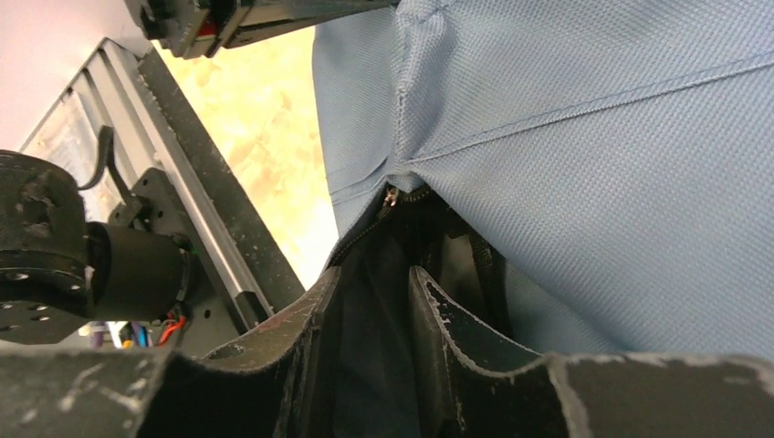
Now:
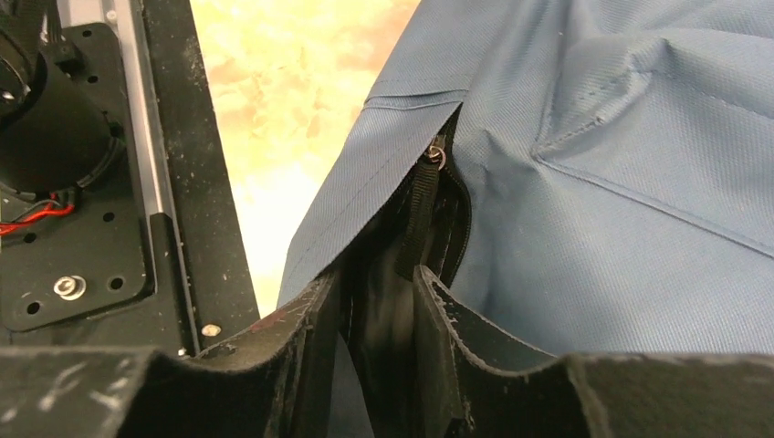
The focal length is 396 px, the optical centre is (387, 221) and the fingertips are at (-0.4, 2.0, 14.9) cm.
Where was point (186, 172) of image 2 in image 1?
[251, 248]
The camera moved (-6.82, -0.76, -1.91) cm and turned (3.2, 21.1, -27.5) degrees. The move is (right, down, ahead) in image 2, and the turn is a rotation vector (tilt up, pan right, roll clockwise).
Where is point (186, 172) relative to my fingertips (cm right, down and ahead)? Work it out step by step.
Match in image 1: (251, 248)
Lens distortion: small
With the camera's turn undone = (251, 248) rotated by (-3.2, -21.1, 27.5) degrees = (58, 157)
Parallax in x = 58 − 186 = -128 px
Pixels from centre = 58 − 387 = -329 px
Depth = (focal length × move right − pixels from centre × move ahead) / parallax = (396 × (-6.82) − (-329) × (-1.91)) / (-128) = (-2700.72 − 628.39) / (-128) = -3329.11 / (-128) = 26.0 cm
Right of the camera = (x − centre x) × depth / focal length = (186 − 387) × 26.0 / 396 = -13.2 cm
Down from the camera = (y − centre y) × depth / focal length = (172 − 221) × 26.0 / 396 = -3.2 cm
From the fingertips = (right, down, depth) − fingertips = (-13.2, -3.2, 26.0) − (-0.4, 2.0, 14.9) = (-12.8, -5.2, 11.1) cm
Between the fingers? no
